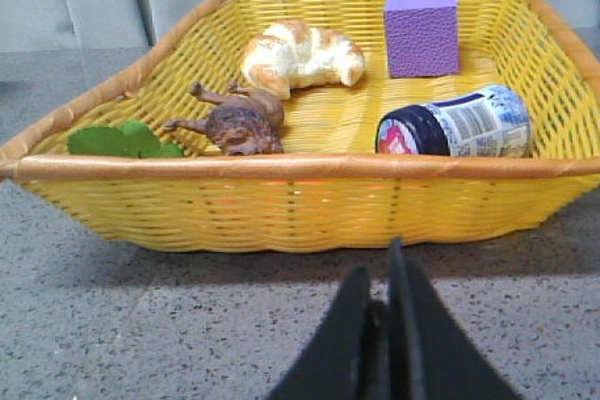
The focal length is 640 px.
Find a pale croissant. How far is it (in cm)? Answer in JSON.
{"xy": [300, 55], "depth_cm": 51.9}
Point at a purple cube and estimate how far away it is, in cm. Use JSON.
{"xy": [423, 32], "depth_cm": 52.6}
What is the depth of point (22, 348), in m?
0.268
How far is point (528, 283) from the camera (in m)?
0.289
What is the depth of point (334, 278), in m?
0.300
